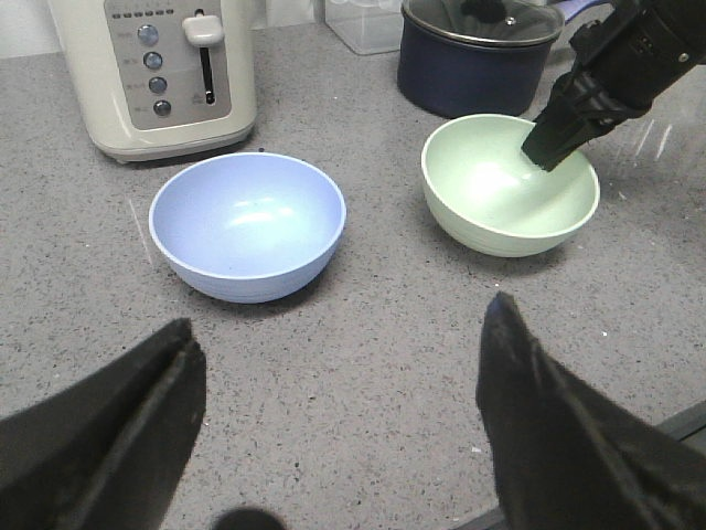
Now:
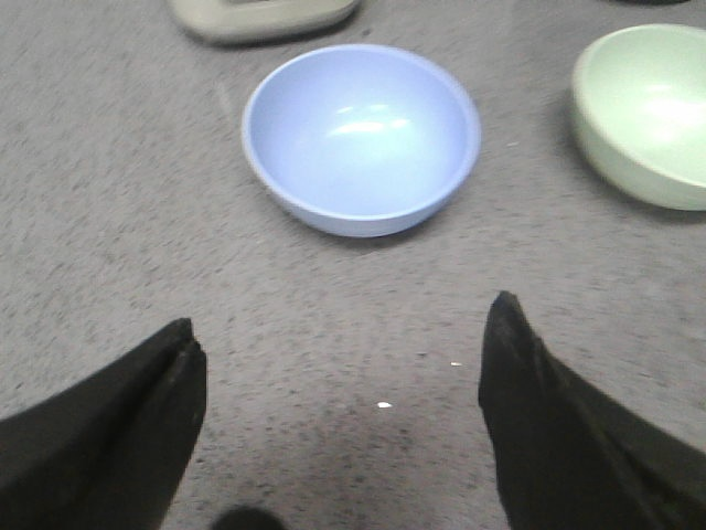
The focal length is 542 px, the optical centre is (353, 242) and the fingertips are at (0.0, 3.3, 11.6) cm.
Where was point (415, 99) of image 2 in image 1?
[298, 191]
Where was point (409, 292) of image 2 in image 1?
[300, 347]
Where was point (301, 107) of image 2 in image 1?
[202, 203]
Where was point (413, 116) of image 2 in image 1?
[296, 205]
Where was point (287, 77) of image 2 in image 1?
[188, 179]
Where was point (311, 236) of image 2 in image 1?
[212, 311]
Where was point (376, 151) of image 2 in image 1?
[268, 236]
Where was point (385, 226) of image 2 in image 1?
[279, 285]
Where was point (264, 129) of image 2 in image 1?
[168, 221]
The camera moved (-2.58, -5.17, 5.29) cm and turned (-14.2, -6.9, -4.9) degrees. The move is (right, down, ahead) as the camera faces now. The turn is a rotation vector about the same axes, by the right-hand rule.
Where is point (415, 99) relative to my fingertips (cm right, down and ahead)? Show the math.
Match in image 1: (298, 191)
Lens distortion: small
Corrected for the turn = (298, 191) rotated by (14.2, 6.9, 4.9) degrees = (373, 48)
Parallax in y = 48 − 99 = -51 px
Pixels from centre = 48 − 242 = -194 px
Depth = (focal length × move down − pixels from centre × move ahead) ÷ parallax = (542 × (-5.17) − (-194) × 5.29) ÷ (-51) = (-2802.14 − (-1026.26)) ÷ (-51) = -1775.88 ÷ (-51) = 34.8 cm
Right of the camera = (x − centre x) × depth ÷ focal length = (415 − 353) × 34.8 ÷ 542 = 4.0 cm
Down from the camera = (y − centre y) × depth ÷ focal length = (99 − 242) × 34.8 ÷ 542 = -9.2 cm
Offset = (right, down, depth) − fingertips = (4.0, -9.2, 34.8) − (0.0, 3.3, 11.6) = (4.0, -12.5, 23.2) cm
Would closing now pinch that exact spot? no
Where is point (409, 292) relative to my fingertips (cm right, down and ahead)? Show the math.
Match in image 1: (300, 347)
Lens distortion: small
Corrected for the turn = (300, 347) rotated by (14.2, 6.9, 4.9) degrees = (363, 209)
Parallax in y = 209 − 292 = -83 px
Pixels from centre = 209 − 242 = -33 px
Depth = (focal length × move down − pixels from centre × move ahead) ÷ parallax = (542 × (-5.17) − (-33) × 5.29) ÷ (-83) = (-2802.14 − (-174.57)) ÷ (-83) = -2627.57 ÷ (-83) = 31.7 cm
Right of the camera = (x − centre x) × depth ÷ focal length = (409 − 353) × 31.7 ÷ 542 = 3.3 cm
Down from the camera = (y − centre y) × depth ÷ focal length = (292 − 242) × 31.7 ÷ 542 = 2.9 cm
Offset = (right, down, depth) − fingertips = (3.3, 2.9, 31.7) − (0.0, 3.3, 11.6) = (3.3, -0.4, 20.1) cm
Would closing now pinch that exact spot? no
